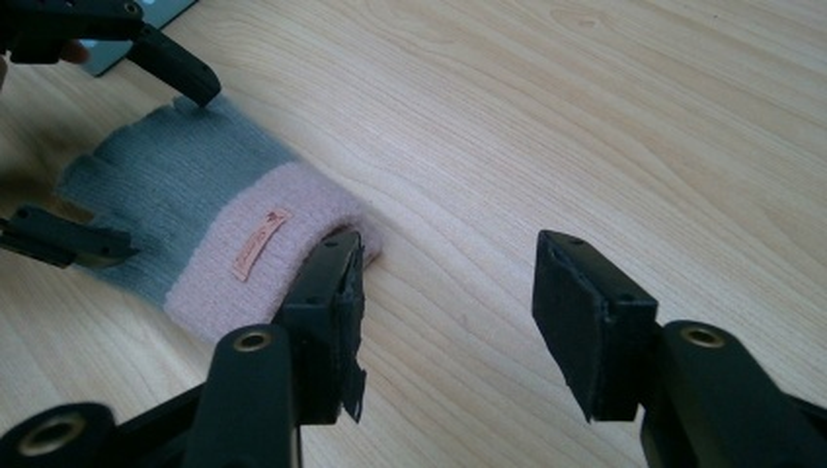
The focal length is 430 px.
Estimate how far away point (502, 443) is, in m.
0.167
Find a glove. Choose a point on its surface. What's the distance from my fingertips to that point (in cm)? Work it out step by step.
Where the fingertips would meet: at (446, 258), depth ≈ 11.2 cm
Glove: at (190, 180), depth ≈ 20.6 cm
Forward = object depth − fingertip depth = 20.6 − 11.2 = 9.4 cm
Right of the fingertips ≈ -11.7 cm
Down from the fingertips ≈ -3.3 cm
Distance = √(forward² + right² + down²) = √(9.4² + (-11.7)² + (-3.3)²) = 15.4 cm
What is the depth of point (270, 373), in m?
0.060
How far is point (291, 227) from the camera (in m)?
0.167
